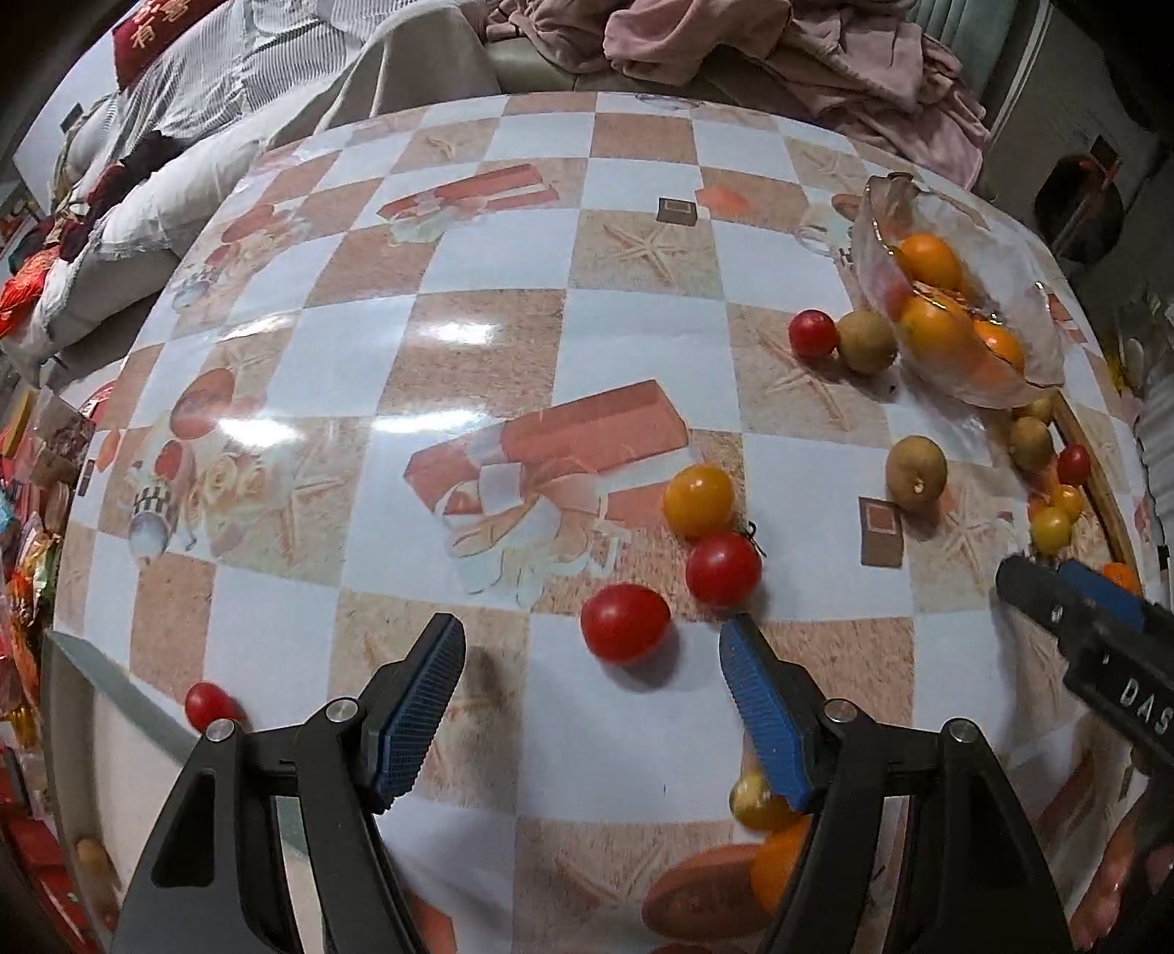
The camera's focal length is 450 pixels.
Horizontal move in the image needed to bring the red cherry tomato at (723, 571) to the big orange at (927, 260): right.
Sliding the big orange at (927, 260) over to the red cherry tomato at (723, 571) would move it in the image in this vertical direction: down.
